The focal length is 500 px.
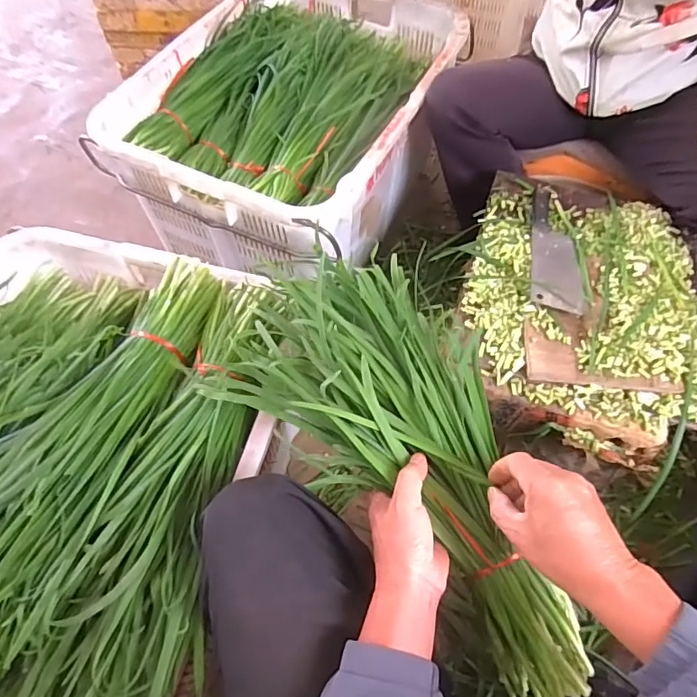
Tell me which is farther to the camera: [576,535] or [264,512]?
[264,512]

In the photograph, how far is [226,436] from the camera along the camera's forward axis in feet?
1.855

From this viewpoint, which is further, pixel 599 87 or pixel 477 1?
pixel 477 1

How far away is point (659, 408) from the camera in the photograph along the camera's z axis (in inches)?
27.86

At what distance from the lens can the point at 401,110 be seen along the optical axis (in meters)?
0.900

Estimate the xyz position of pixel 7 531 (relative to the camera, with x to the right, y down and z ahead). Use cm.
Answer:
(-30.7, 16.6, 45.2)

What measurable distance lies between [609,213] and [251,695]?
36.25 inches

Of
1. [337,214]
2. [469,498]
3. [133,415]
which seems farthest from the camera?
[337,214]

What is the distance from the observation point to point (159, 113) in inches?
37.45

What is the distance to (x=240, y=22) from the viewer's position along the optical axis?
3.530ft

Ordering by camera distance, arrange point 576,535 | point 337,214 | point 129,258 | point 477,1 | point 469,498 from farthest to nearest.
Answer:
point 477,1
point 337,214
point 129,258
point 469,498
point 576,535

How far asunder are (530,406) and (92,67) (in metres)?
1.754

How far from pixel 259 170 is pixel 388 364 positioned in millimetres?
572

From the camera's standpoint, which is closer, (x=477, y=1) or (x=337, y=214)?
(x=337, y=214)

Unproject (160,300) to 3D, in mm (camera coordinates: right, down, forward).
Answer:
(-230, -57, 629)

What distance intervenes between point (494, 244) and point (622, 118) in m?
0.423

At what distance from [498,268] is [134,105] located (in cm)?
70.9

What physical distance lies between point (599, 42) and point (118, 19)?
1194 millimetres

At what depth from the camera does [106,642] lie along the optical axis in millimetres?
417

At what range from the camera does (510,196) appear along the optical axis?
3.082ft

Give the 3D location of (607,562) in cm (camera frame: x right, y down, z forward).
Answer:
(20.1, 16.6, 37.8)

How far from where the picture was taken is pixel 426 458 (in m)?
0.495

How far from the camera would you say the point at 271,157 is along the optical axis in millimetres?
942
